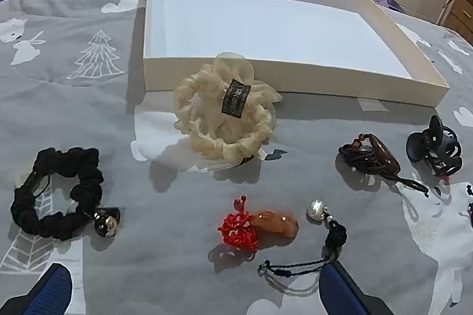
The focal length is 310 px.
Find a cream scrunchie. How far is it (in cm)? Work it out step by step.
Location: (220, 137)
Endpoints: (193, 75), (259, 147)
Size in the image = √((259 - 193)² + (147 - 75)²) = 98 px
True size ≈ 6.5 cm
Distance from the camera = focal length × true size / size in the image = 310 × 6.5 / 98 = 20.6 cm
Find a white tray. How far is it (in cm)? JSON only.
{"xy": [311, 36], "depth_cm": 31.4}
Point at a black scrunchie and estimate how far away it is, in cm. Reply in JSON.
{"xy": [77, 161], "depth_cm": 18.7}
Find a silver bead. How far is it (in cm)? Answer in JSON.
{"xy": [316, 212], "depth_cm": 18.7}
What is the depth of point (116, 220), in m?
0.18
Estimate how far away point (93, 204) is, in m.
0.18
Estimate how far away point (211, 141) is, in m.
0.20
